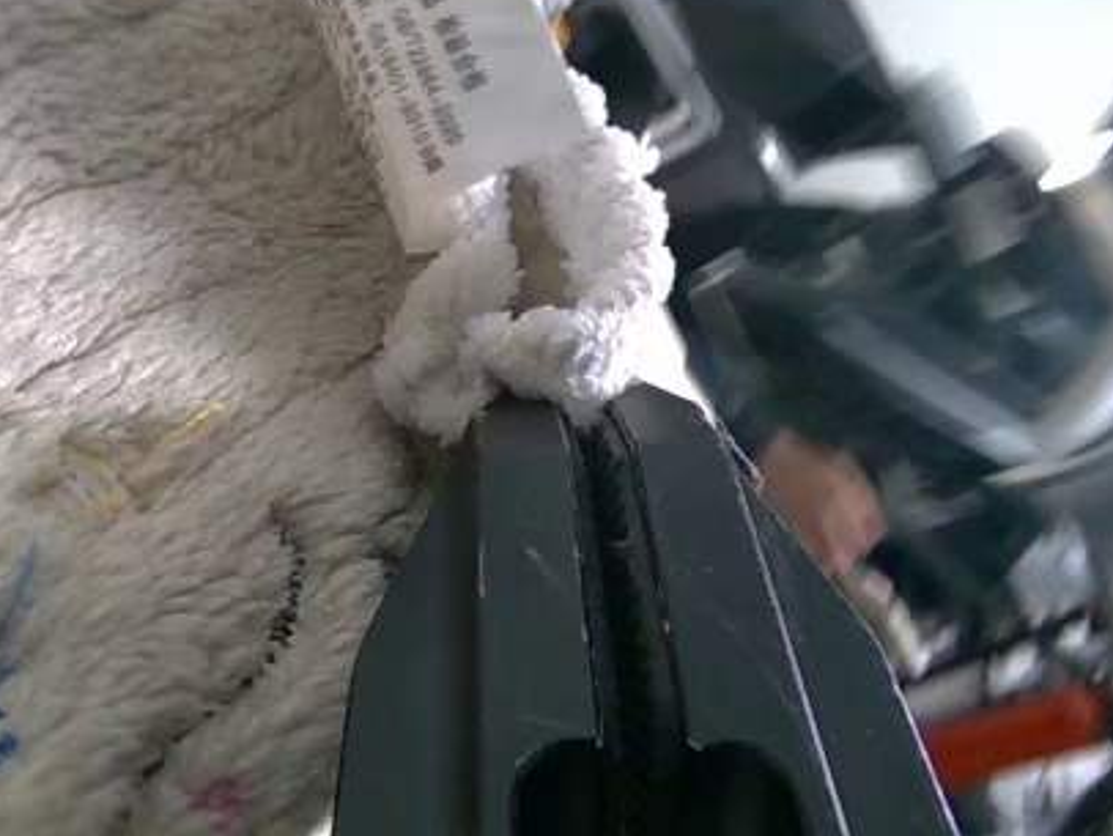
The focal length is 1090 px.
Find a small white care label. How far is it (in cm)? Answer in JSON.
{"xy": [439, 47], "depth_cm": 10.2}
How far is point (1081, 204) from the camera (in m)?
0.21
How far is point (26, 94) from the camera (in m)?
0.11
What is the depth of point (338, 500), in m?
0.09
